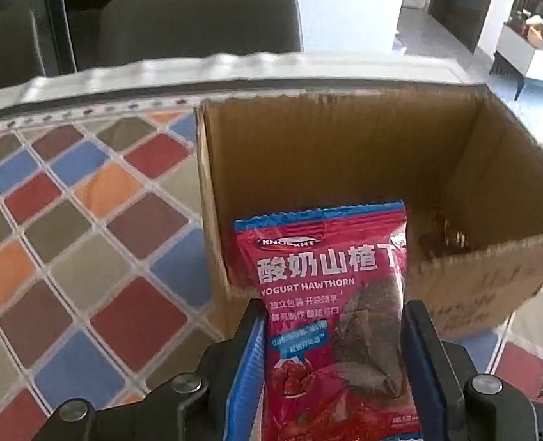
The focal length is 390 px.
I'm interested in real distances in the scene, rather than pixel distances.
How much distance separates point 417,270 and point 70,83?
2.135ft

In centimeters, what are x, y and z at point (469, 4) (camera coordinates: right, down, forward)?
(156.9, -180.0, 258.7)

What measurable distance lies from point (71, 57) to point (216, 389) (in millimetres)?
1710

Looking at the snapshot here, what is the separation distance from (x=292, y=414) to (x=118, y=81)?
2.012ft

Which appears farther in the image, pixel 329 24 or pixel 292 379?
pixel 329 24

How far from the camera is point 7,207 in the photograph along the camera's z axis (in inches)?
15.73

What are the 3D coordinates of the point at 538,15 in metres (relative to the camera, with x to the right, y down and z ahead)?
(1.618, -1.310, 1.796)

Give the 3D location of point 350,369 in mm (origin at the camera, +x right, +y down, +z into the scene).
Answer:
(23, 45, 111)

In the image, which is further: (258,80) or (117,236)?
(258,80)

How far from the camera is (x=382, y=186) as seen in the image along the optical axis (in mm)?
338

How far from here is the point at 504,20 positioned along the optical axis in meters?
2.019

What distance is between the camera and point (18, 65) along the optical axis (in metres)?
0.666

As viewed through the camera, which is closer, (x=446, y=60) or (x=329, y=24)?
(x=446, y=60)

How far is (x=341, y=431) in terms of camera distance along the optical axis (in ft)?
0.354

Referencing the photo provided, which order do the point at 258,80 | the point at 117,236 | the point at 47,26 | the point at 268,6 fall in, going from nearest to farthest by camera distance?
the point at 117,236 < the point at 258,80 < the point at 268,6 < the point at 47,26

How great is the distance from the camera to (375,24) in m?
1.344

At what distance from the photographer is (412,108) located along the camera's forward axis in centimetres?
27.8

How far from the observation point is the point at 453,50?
2.485m

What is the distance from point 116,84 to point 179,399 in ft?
2.006

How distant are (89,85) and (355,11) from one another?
3.583 feet

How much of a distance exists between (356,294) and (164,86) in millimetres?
544

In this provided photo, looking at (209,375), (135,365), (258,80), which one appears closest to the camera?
(209,375)

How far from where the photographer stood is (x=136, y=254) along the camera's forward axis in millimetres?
359
